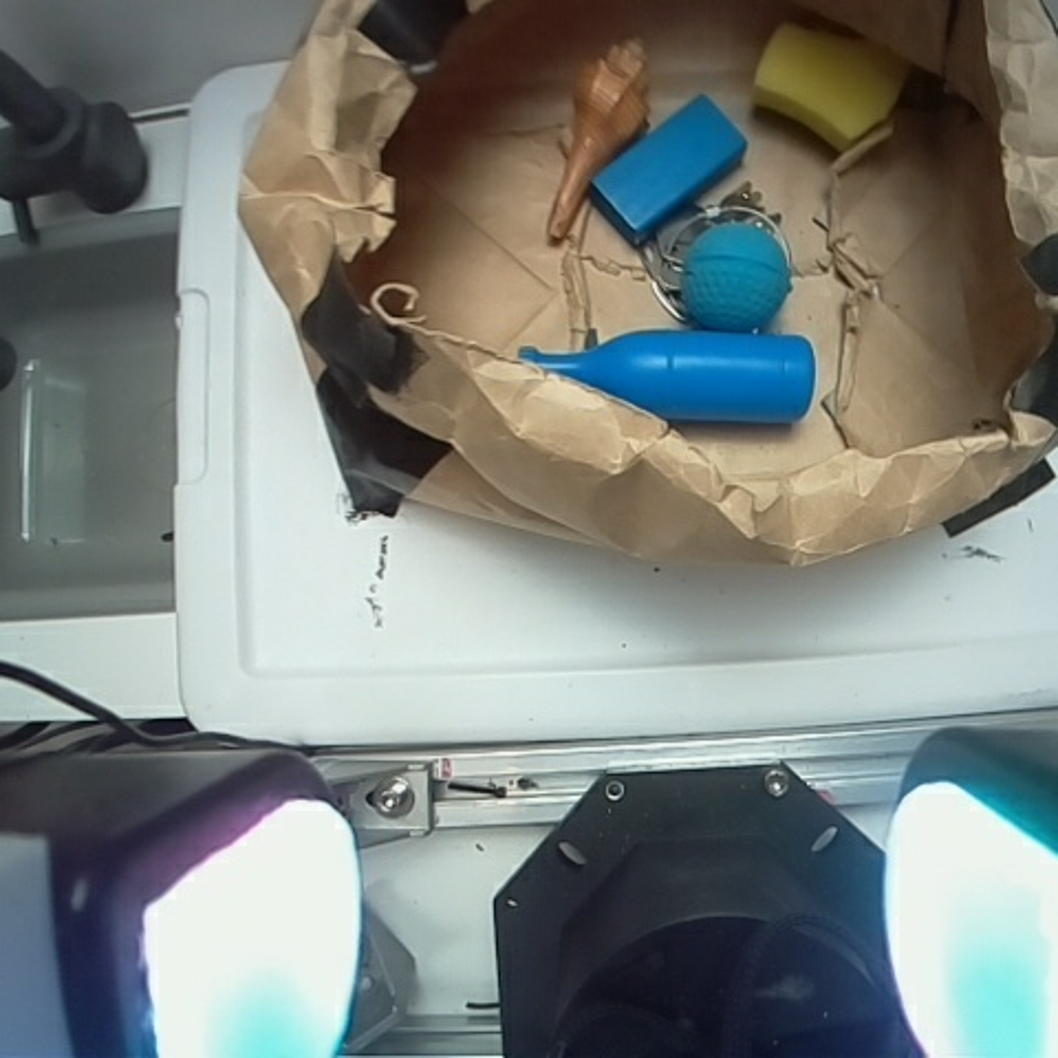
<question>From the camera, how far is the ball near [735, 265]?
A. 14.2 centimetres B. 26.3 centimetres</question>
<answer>B</answer>
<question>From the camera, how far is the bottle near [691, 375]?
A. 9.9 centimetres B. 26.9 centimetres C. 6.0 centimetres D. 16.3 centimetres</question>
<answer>B</answer>
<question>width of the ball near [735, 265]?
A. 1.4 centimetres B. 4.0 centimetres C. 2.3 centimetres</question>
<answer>B</answer>
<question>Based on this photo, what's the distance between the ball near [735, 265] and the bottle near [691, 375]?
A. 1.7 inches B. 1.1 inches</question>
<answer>A</answer>
